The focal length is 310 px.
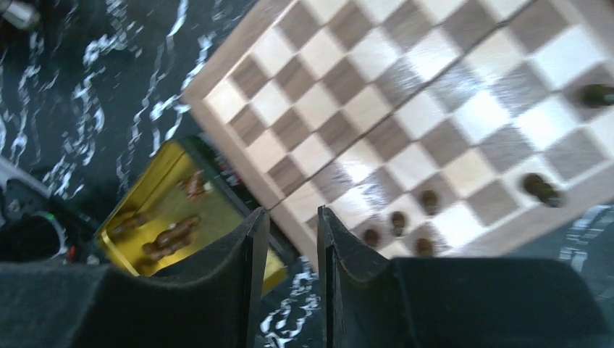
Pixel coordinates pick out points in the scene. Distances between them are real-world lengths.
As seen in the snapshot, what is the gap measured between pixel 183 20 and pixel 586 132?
1.159 feet

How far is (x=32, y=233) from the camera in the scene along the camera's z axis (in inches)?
15.36

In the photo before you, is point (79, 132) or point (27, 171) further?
point (27, 171)

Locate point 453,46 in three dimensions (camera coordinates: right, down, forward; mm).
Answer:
(105, -95, 225)

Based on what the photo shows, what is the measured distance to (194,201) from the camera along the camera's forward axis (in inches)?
13.82

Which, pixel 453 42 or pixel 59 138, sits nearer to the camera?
pixel 453 42

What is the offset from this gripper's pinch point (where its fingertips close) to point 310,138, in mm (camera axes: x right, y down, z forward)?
(11, -51, 123)

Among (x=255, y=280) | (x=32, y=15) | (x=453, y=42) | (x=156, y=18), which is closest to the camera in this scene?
(x=255, y=280)

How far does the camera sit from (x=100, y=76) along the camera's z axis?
0.358 metres

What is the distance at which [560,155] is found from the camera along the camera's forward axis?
220 millimetres

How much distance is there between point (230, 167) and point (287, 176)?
5.9 centimetres

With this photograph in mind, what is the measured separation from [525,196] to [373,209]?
114mm

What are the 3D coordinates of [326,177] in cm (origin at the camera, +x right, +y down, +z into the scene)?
(1.7, 0.1, 27.6)

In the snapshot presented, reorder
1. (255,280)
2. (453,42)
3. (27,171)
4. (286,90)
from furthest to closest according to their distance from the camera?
(27,171) > (286,90) > (453,42) > (255,280)

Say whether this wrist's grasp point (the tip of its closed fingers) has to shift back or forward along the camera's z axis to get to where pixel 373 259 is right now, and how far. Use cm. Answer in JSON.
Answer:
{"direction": "back", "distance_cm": 6.5}

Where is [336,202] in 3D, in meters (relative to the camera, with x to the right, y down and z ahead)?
(0.025, 0.022, 0.279)

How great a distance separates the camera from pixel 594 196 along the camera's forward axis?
220 millimetres

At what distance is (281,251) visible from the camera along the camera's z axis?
0.283 meters

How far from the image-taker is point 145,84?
34.2 centimetres

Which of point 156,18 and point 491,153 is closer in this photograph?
point 491,153

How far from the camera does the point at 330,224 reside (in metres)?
0.117

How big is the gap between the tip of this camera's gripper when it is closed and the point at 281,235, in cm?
15.5

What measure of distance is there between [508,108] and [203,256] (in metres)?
0.232

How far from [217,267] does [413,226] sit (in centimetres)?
21.7

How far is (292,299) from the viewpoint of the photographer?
13.66 inches

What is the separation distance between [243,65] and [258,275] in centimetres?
20.6

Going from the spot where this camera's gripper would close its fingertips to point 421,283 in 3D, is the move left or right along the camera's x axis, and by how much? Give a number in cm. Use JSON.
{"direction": "right", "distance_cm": 2.0}
